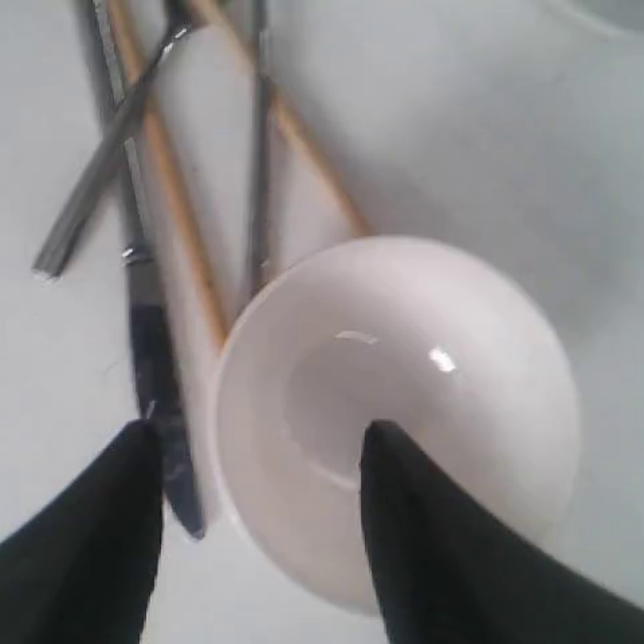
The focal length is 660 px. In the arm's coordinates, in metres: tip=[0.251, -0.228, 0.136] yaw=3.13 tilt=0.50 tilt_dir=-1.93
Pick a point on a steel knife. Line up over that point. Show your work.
Steel knife: pixel (156, 377)
Spot straight below the gripper: (215, 429)
Offset right in the picture ≈ -0.015 m
Offset up in the picture ≈ 0.014 m
Picture right, in the arm's axes = (cos(yaw), sin(yaw)) = (cos(3.13), sin(3.13)) = (-1.000, 0.012)
Picture up, in the arm's axes = (-sin(yaw), cos(yaw)) = (-0.012, -1.000)
Move = offset right × picture right + offset up × picture up = -0.015 × (-1.000, 0.012) + 0.014 × (-0.012, -1.000) = (0.015, -0.014) m
New position = tip + move = (0.251, -0.228) + (0.015, -0.014) = (0.266, -0.242) m
Length of the move = √(0.015² + (-0.014)²) = 0.021 m
Lined up to begin with (within 0.02 m)? 0.021 ≥ 0.02, so no
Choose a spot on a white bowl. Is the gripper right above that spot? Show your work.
White bowl: pixel (404, 404)
Spot straight below the gripper: (215, 429)
Offset right in the picture ≈ 0.070 m
Offset up in the picture ≈ 0.005 m
Picture right, in the arm's axes = (cos(yaw), sin(yaw)) = (cos(3.13), sin(3.13)) = (-1.000, 0.012)
Picture up, in the arm's axes = (-sin(yaw), cos(yaw)) = (-0.012, -1.000)
Move = offset right × picture right + offset up × picture up = 0.070 × (-1.000, 0.012) + 0.005 × (-0.012, -1.000) = (-0.070, -0.004) m
New position = tip + move = (0.251, -0.228) + (-0.070, -0.004) = (0.181, -0.232) m
Length of the move = √((-0.070)² + (-0.004)²) = 0.070 m
Lined up (within 0.02 m)? 0.070 ≥ 0.02, so no
